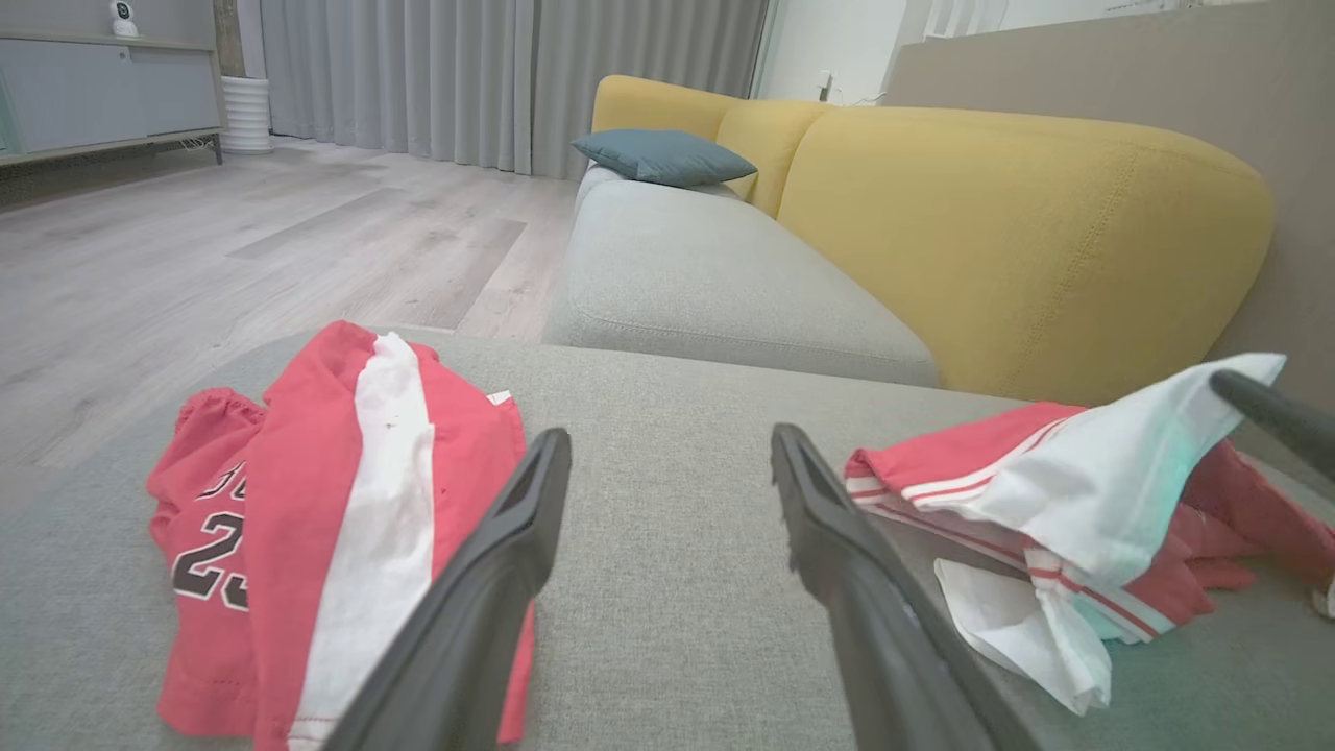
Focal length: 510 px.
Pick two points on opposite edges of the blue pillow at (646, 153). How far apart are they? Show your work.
Physical span ≈ 64.2 cm
Edge pixels: (573, 141), (755, 171)
Apparent span = √((755 - 573)² + (171 - 141)²) = 184 px
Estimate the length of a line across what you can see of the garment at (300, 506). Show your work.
Physical span ≈ 21.0 cm
Edge pixels: (158, 709), (414, 345)
Apparent span = √((414 - 158)² + (709 - 345)²) = 445 px
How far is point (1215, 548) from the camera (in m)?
0.286
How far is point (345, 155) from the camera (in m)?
2.925
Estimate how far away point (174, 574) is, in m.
0.168
